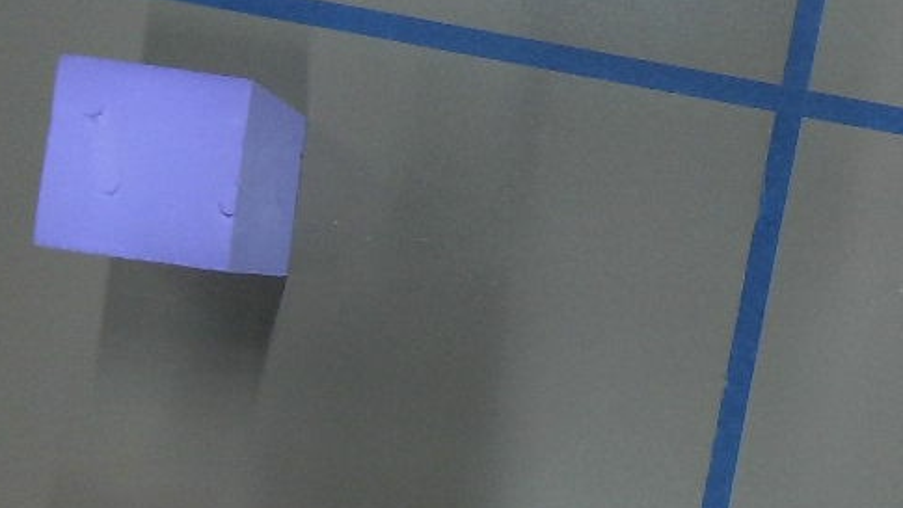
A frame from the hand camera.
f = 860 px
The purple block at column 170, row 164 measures 80 mm across.
